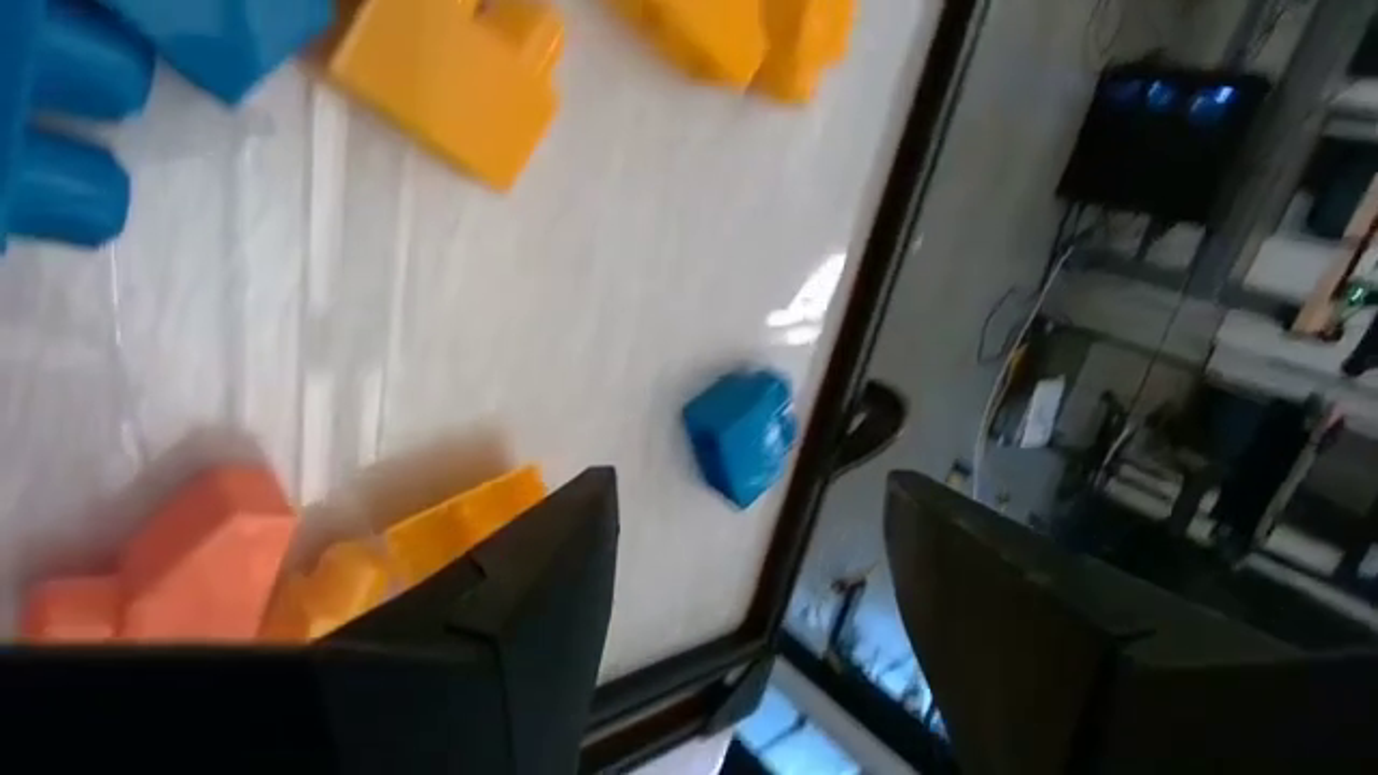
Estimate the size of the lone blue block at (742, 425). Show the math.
Actual span ≈ 7.2 cm
Edges: (723, 373), (767, 490)
Span in pixels = √((767 − 723)² + (490 − 373)²) = 125 px
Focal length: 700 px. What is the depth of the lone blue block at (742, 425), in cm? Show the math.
Distance from the camera = focal length × actual span ÷ span in pixels = 700 × 7.2 ÷ 125 = 40.3 cm
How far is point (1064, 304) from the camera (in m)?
2.993
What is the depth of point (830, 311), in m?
0.431
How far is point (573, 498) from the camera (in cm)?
9.0
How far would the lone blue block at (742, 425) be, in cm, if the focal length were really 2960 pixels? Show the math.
Distance from the camera = focal length × actual span ÷ span in pixels = 2960 × 7.2 ÷ 125 = 170.5 cm
